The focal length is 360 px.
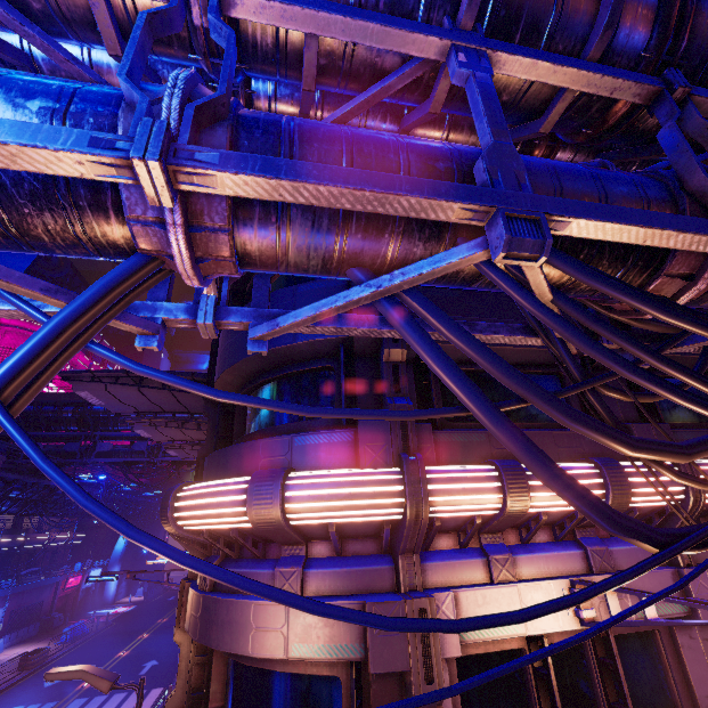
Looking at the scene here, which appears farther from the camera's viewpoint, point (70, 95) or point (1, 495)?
point (1, 495)

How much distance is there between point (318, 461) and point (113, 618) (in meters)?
52.7

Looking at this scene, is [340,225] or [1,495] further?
[1,495]

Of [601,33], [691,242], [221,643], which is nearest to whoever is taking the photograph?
[691,242]

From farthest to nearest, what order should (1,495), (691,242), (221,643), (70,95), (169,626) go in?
(169,626)
(1,495)
(221,643)
(691,242)
(70,95)

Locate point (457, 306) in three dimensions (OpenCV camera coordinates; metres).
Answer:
(2.15, -0.99, 7.55)

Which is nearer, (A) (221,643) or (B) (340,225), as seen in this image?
(B) (340,225)

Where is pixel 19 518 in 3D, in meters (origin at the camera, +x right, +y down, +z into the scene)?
(-38.32, 18.88, 42.16)

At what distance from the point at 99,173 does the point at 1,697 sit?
36.1 meters

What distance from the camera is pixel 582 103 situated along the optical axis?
180 inches

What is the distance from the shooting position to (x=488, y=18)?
12.6 feet

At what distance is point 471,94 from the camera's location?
3.32m

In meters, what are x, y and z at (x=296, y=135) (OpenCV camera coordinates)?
(-0.46, -1.77, 2.97)

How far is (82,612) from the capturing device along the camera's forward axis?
45237mm

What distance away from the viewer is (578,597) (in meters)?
2.50

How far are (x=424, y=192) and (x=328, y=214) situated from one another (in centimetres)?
84

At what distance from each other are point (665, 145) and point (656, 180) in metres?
0.39

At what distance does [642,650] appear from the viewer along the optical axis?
6.11m

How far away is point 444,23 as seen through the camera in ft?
12.4

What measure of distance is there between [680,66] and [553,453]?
5.68 metres

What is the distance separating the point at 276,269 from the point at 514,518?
16.8 feet

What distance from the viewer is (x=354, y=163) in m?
2.99

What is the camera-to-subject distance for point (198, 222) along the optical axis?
287 centimetres
